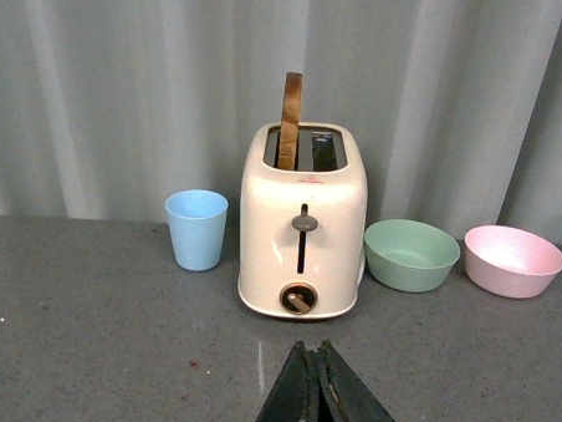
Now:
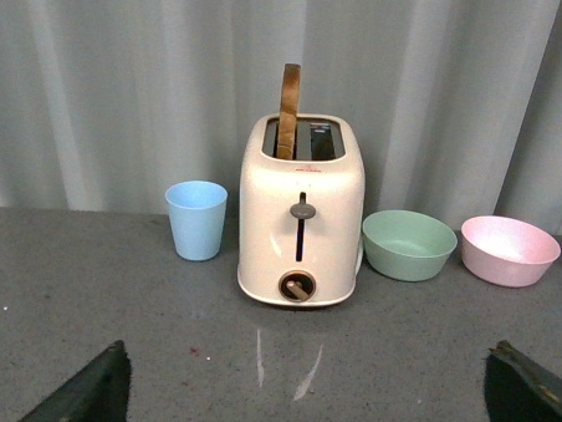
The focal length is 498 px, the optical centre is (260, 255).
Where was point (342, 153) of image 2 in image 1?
[344, 163]
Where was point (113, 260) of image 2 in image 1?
[112, 270]
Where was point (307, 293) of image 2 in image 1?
[309, 305]
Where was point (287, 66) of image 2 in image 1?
[289, 75]
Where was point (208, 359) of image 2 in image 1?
[208, 372]
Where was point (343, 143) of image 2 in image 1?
[345, 153]
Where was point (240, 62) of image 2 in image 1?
[241, 70]
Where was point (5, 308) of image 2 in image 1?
[2, 319]
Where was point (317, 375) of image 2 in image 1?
hidden
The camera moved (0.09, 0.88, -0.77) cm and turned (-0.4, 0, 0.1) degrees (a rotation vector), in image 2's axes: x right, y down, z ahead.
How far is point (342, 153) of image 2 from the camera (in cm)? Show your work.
Same point in image 1: (344, 163)
Lens distortion: small
Without the rotation = (344, 163) rotated by (0.4, 0, -0.1) degrees = (344, 159)
Parallax in y = 159 − 153 = 6 px, too small to triangulate
Depth by eye ≈ 54.0 cm
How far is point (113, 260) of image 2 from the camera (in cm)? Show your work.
Same point in image 1: (112, 270)
Lens distortion: small
Without the rotation = (112, 270) rotated by (0.4, 0, -0.1) degrees = (112, 267)
Parallax in y = 267 − 260 = 7 px, too small to triangulate
Depth by eye ≈ 64.3 cm
